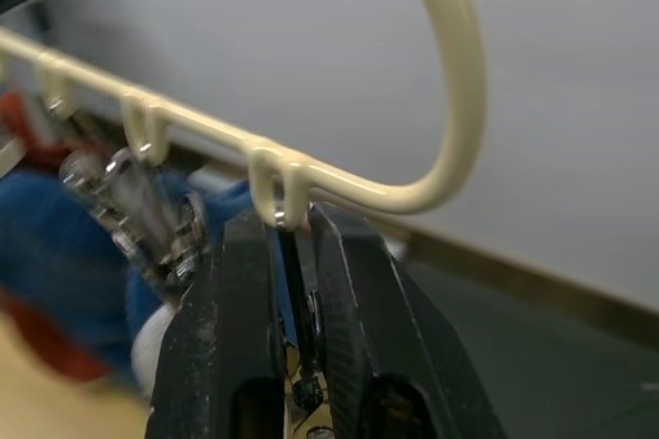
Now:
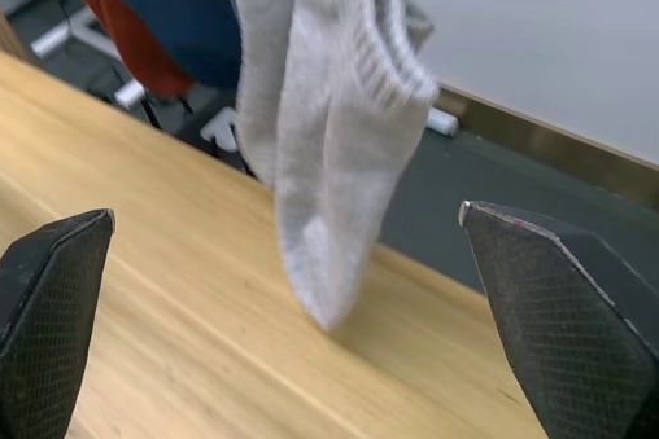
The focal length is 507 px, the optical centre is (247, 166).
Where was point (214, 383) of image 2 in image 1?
out of view
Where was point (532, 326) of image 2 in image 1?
on the gripper
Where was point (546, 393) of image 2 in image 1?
on the gripper
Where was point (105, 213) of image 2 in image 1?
on the gripper
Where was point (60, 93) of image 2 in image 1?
out of view
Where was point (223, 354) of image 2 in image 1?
out of view
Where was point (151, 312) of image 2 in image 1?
out of view
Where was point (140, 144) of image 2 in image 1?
[57, 400]
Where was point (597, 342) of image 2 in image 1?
on the gripper
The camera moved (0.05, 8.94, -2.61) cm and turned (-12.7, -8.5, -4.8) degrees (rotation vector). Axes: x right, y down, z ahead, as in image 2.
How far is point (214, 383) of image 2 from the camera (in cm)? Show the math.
Same point in image 1: out of view, so can't triangulate
Depth ≈ 28.7 cm
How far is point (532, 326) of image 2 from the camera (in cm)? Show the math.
Same point in image 1: it moves with the camera, so can't triangulate
Depth ≈ 8.0 cm
